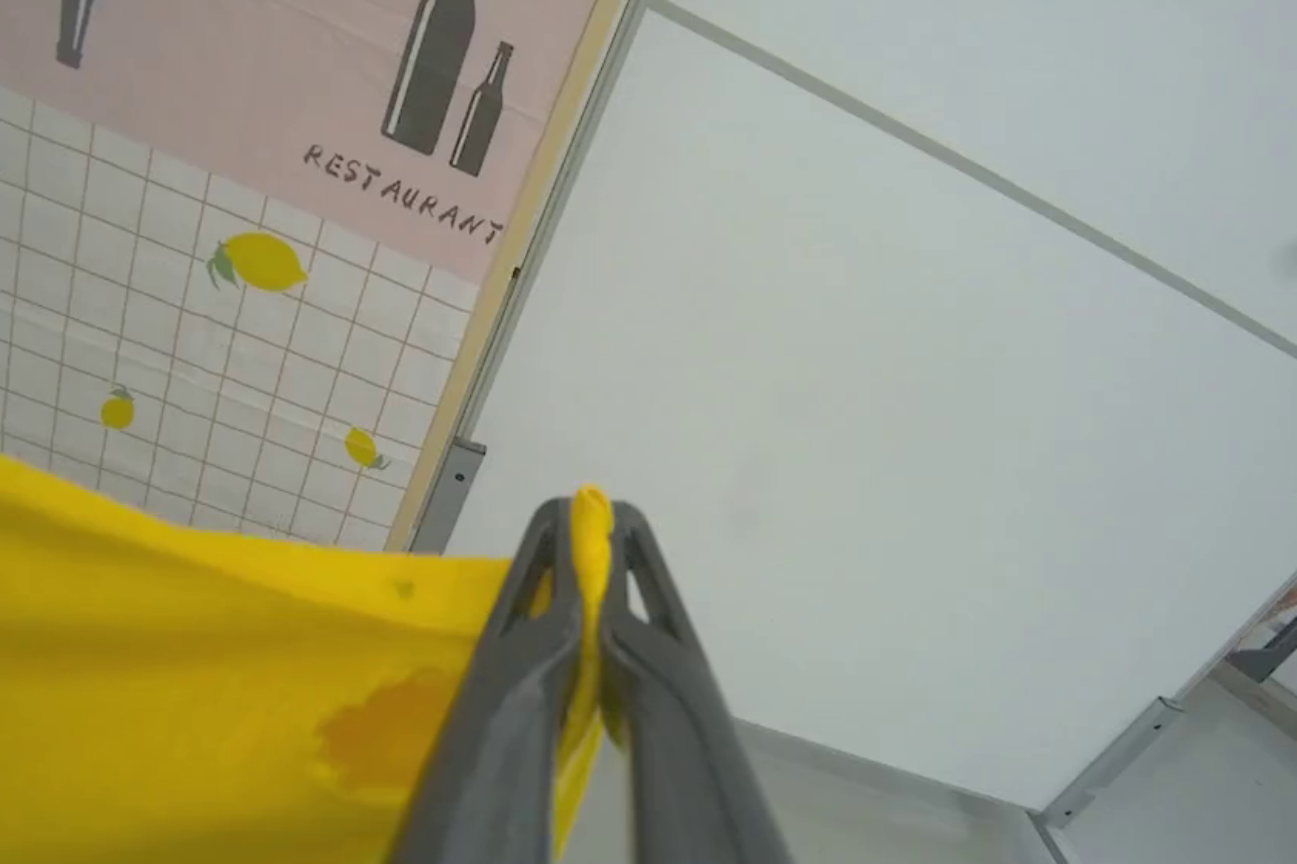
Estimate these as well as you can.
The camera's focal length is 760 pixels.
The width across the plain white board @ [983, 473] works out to 78.6 cm.
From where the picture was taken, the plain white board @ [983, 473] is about 98.6 cm away.
